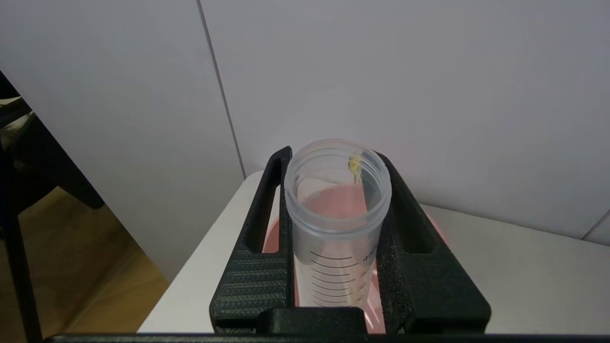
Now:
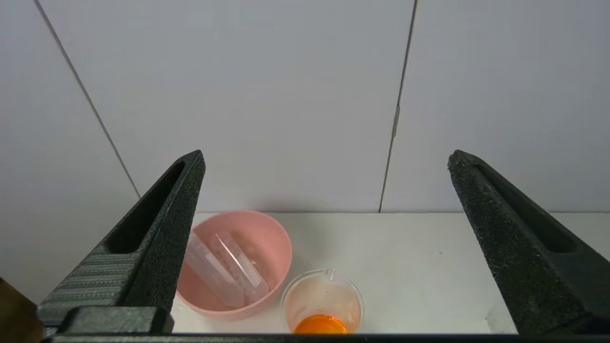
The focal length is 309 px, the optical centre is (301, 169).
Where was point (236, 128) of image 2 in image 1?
[392, 60]
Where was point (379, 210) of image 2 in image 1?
[583, 238]
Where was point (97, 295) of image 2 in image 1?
on the gripper
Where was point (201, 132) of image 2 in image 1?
[336, 60]
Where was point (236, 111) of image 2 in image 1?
[403, 28]
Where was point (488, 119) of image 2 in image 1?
out of view
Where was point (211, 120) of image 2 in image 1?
[357, 41]
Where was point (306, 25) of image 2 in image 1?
out of view
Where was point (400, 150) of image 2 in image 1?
out of view
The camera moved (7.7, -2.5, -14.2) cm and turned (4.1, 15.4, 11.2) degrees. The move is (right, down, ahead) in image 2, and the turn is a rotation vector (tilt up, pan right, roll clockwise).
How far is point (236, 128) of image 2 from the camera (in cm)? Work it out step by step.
Match in image 1: (392, 60)
Lens distortion: small
Corrected for the turn = (392, 60) rotated by (-4.1, -15.4, -11.2) degrees = (287, 81)
Parallax in x = 287 − 236 = 51 px
Pixels from centre = 287 − 301 = -14 px
Depth = (focal length × move right − pixels from centre × move ahead) ÷ parallax = (309 × 7.7 − (-14) × (-14.2)) ÷ 51 = (2379.3 − 198.8) ÷ 51 = 2180.5 ÷ 51 = 42.8 cm
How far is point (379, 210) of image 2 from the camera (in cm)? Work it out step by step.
Match in image 1: (583, 238)
Lens distortion: small
Corrected for the turn = (583, 238) rotated by (-4.1, -15.4, -11.2) degrees = (469, 207)
Parallax in x = 469 − 379 = 90 px
Pixels from centre = 469 − 301 = 168 px
Depth = (focal length × move right − pixels from centre × move ahead) ÷ parallax = (309 × 7.7 − 168 × (-14.2)) ÷ 90 = (2379.3 − (-2385.6)) ÷ 90 = 4764.9 ÷ 90 = 52.9 cm
